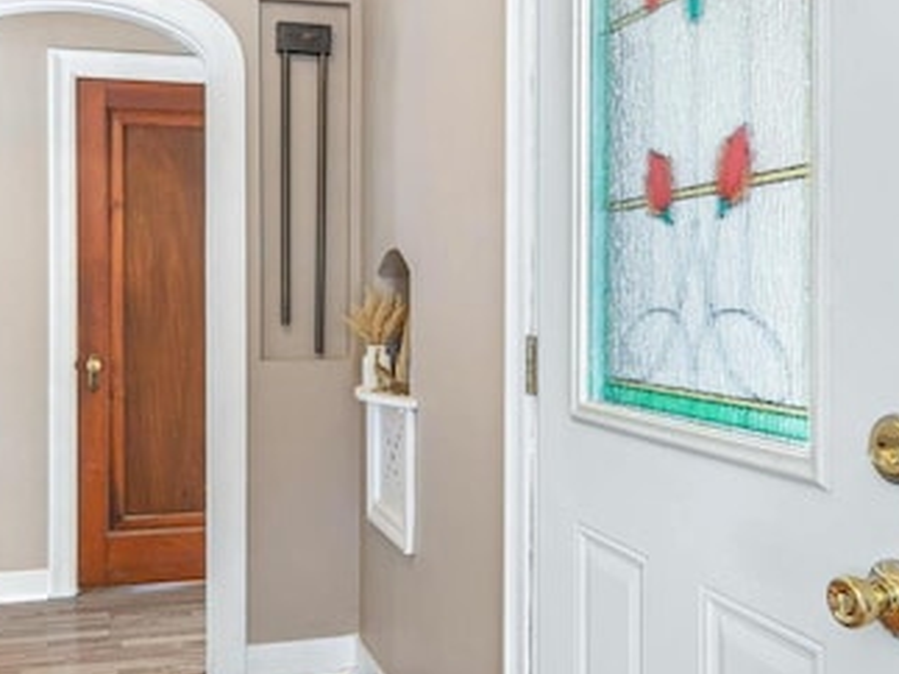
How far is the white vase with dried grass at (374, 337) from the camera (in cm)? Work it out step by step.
Edge pixels: (377, 286), (376, 390)
Actual size ≈ 30.7 cm
Size in pixels = √((377 − 376)² + (390 − 286)²) = 104 px
Focal length ≈ 890 px
Distance = focal length × actual size ÷ size in pixels = 890 × 30.7 ÷ 104 = 262.7 cm
